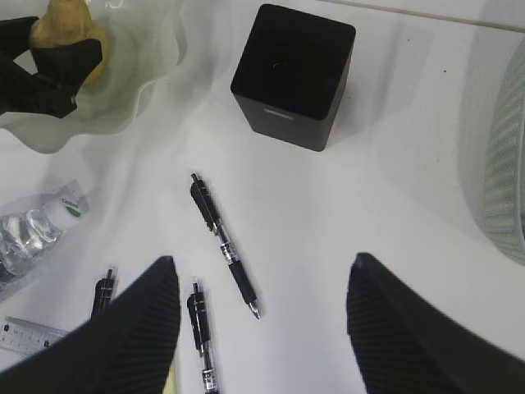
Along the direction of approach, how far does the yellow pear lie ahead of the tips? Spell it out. twenty-seven centimetres
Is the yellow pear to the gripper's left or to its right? left
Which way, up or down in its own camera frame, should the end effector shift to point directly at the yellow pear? up
